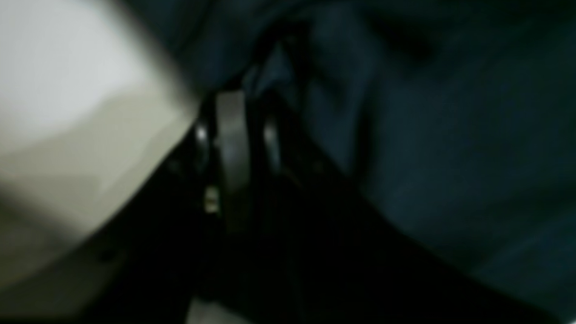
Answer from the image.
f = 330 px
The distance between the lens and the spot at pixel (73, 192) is 127 mm.
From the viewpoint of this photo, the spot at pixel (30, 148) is 122 mm away.
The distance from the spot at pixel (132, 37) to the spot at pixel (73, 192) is 67 mm.
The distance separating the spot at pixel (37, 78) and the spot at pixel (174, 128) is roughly 57 mm.
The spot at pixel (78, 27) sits 114 mm from the camera.
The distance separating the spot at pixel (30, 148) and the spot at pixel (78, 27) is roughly 52 mm.
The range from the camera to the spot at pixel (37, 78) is 117 mm.
